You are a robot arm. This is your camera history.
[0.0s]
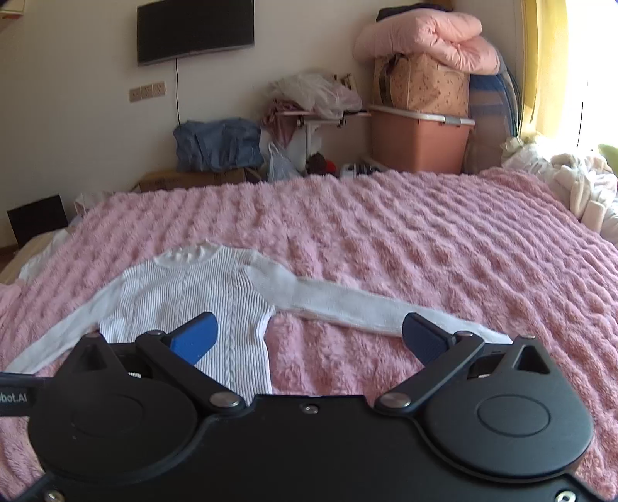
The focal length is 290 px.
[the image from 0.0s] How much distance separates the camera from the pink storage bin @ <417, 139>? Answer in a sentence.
The pink storage bin @ <417, 139> appears at a camera distance of 1.3 metres.
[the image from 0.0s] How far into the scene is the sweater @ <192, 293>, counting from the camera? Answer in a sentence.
The camera is separated from the sweater @ <192, 293> by 0.5 metres.
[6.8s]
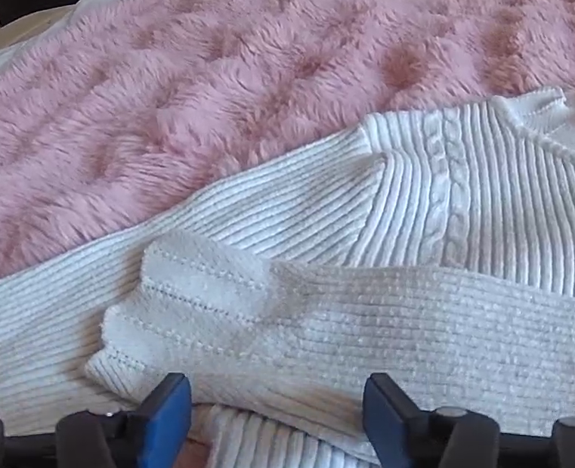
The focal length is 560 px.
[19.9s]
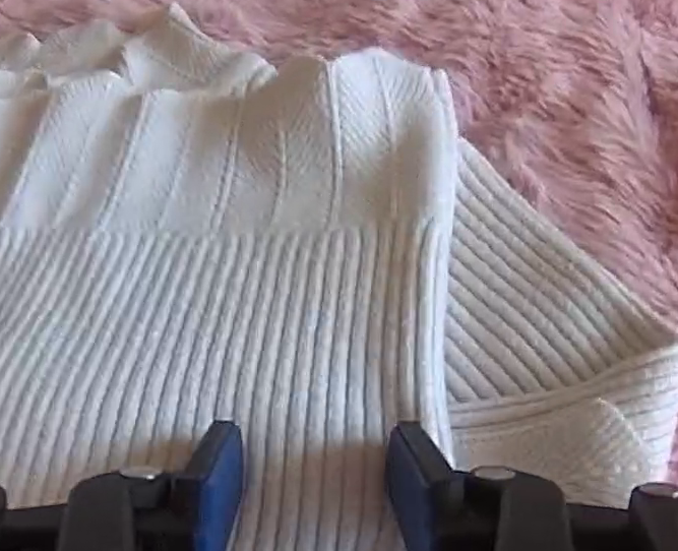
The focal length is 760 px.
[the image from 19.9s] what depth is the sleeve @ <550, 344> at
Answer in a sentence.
The z-distance from the camera to the sleeve @ <550, 344> is 0.2 metres.
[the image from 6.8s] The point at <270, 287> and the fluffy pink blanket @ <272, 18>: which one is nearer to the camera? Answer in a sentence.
Of the two, the point at <270, 287> and the fluffy pink blanket @ <272, 18>, the one nearest the camera is the point at <270, 287>.
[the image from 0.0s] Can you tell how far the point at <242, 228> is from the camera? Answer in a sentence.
The point at <242, 228> sits 0.7 metres from the camera.
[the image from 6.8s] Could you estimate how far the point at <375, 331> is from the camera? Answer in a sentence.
The estimated depth of the point at <375, 331> from the camera is 0.2 metres.
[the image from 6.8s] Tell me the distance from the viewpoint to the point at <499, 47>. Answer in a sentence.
Looking through the camera, the point at <499, 47> is about 0.4 metres away.
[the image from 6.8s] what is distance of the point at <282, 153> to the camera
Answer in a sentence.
By my estimate, the point at <282, 153> is 0.3 metres from the camera.
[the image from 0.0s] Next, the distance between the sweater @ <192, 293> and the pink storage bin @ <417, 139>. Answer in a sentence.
The sweater @ <192, 293> and the pink storage bin @ <417, 139> are 1.3 metres apart.
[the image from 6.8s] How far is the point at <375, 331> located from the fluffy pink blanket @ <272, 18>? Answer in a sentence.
The real-world distance between the point at <375, 331> and the fluffy pink blanket @ <272, 18> is approximately 0.3 metres.
